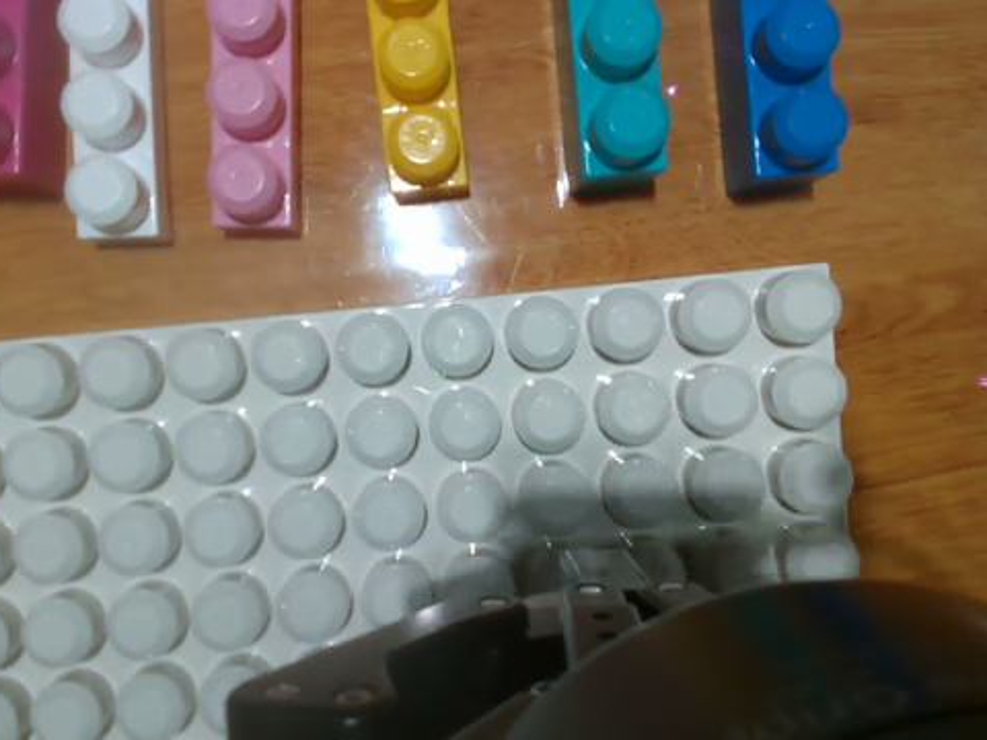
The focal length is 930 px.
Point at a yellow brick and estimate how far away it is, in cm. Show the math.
Pixel: (406, 93)
Edges: (380, 102), (458, 93)
Span in the image = sqrt((458 - 380)**2 + (102 - 93)**2) = 79 px
True span ~ 3.0 cm
Distance from the camera = focal length * true span / span in the image = 930 * 3.0 / 79 = 35.3 cm
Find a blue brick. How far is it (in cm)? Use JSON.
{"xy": [776, 33], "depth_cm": 32.6}
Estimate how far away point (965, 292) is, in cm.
37.8
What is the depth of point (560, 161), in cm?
37.8
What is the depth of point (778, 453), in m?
0.349
